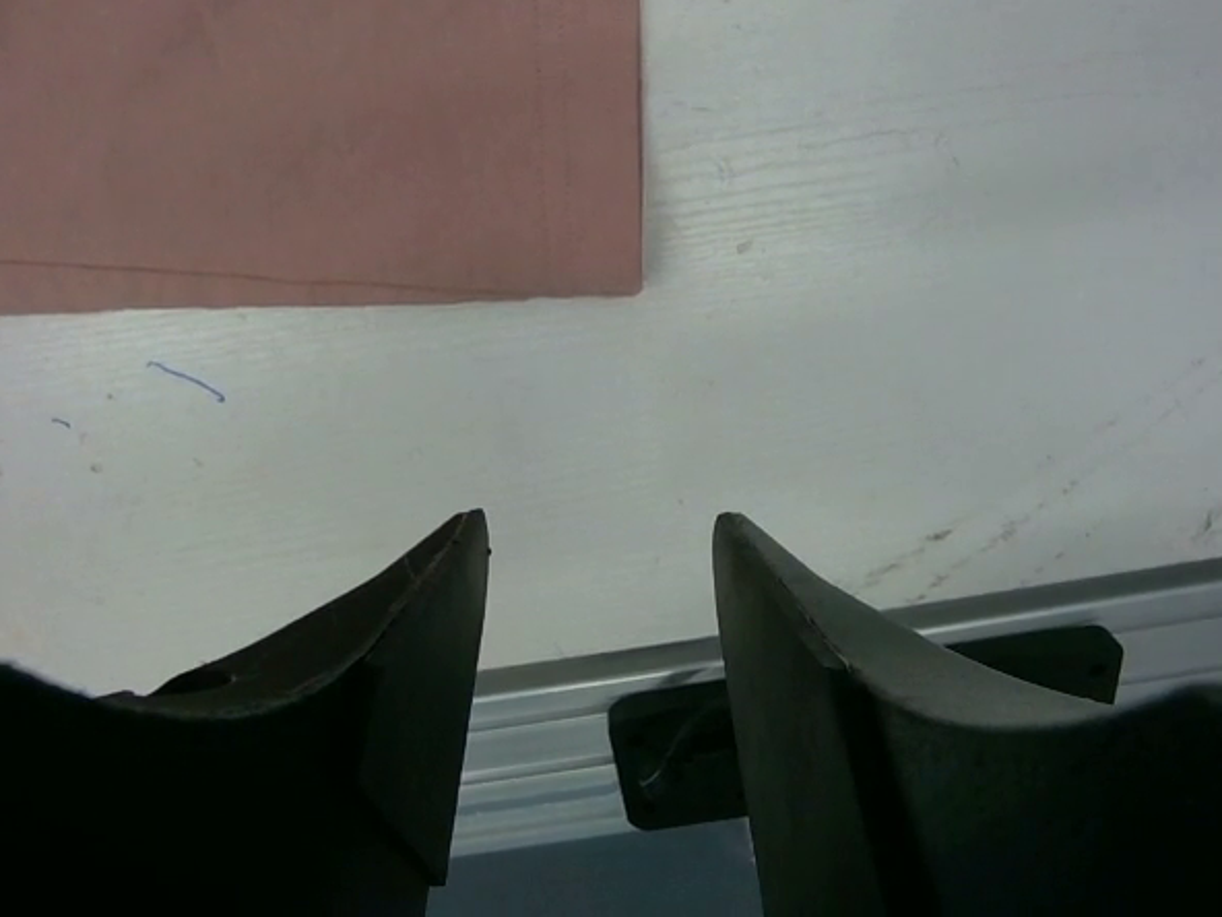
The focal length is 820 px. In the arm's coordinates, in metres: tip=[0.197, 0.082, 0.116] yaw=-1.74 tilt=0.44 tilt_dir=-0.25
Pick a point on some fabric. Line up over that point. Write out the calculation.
Fabric: pixel (211, 116)
Where the gripper would land: (590, 342)
Error right in the picture ≈ -0.099 m
Error up in the picture ≈ 0.066 m
Picture right, in the arm's axes = (cos(yaw), sin(yaw)) = (cos(-1.74), sin(-1.74)) = (-0.168, -0.986)
Picture up, in the arm's axes = (-sin(yaw), cos(yaw)) = (0.986, -0.168)
Move = error right × picture right + error up × picture up = -0.099 × (-0.168, -0.986) + 0.066 × (0.986, -0.168) = (0.082, 0.087) m
Target = tip + move = (0.197, 0.082) + (0.082, 0.087) = (0.279, 0.169) m
Length of the move = √(0.082² + 0.087²) = 0.120 m
Lined up to begin with (within 0.02 m)? 0.120 ≥ 0.02, so no
